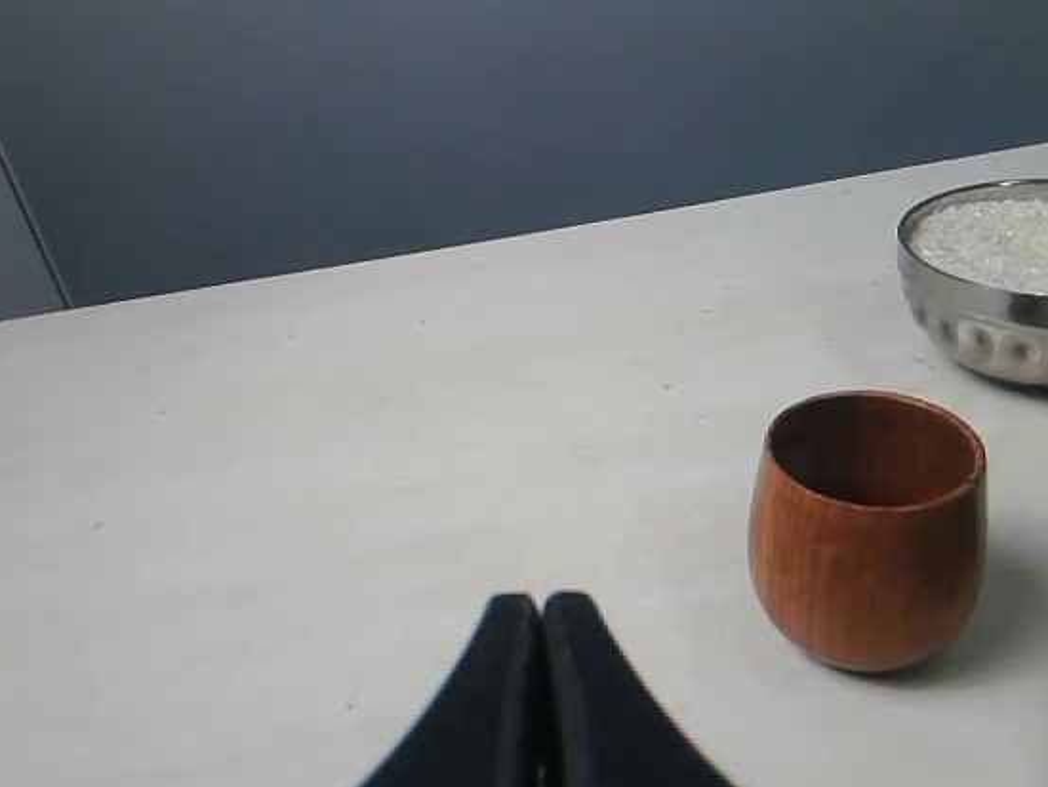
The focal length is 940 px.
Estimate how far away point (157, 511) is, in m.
0.451
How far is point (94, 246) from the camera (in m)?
0.954
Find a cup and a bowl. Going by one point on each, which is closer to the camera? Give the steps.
Cup: pixel (867, 553), depth ≈ 28.3 cm
Bowl: pixel (1020, 334), depth ≈ 40.8 cm
Depths: 28.3 < 40.8
Closer: cup
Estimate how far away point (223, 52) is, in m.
0.857
